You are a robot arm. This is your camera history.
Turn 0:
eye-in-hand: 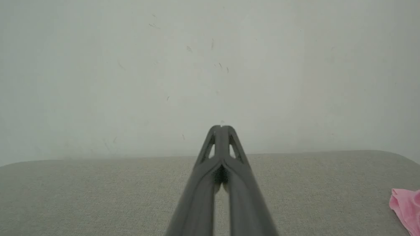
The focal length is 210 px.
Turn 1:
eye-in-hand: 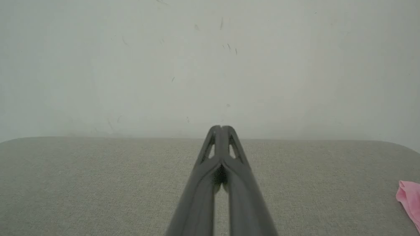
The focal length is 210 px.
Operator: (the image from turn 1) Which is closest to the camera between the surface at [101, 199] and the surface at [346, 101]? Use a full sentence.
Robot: Between the surface at [101, 199] and the surface at [346, 101], the one more in the foreground is the surface at [101, 199].
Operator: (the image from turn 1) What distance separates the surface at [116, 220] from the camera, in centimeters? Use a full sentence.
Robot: The camera's distance to the surface at [116, 220] comes out to 28.4 cm.
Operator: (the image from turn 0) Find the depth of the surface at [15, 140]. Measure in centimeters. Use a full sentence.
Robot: Along the camera's viewing axis, the surface at [15, 140] is 73.9 cm out.
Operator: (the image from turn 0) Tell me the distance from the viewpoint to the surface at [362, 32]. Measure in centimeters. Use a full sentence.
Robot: Looking through the camera, the surface at [362, 32] is about 44.7 cm away.
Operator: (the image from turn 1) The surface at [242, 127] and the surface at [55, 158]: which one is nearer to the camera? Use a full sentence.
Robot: Between the surface at [242, 127] and the surface at [55, 158], the lens is nearest to the surface at [55, 158].
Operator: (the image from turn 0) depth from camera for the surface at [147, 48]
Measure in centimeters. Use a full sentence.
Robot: Looking through the camera, the surface at [147, 48] is about 56.6 cm away.
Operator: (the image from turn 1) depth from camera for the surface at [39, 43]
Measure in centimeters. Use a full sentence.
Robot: Along the camera's viewing axis, the surface at [39, 43] is 59.7 cm out.
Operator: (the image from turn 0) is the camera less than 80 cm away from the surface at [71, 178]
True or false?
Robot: True.
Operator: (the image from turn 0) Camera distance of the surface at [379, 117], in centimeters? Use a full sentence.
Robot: In camera coordinates, the surface at [379, 117] has a depth of 51.3 cm.
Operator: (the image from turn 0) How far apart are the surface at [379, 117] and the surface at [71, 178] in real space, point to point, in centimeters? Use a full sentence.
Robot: distance from the surface at [379, 117] to the surface at [71, 178] is roughly 74.8 cm
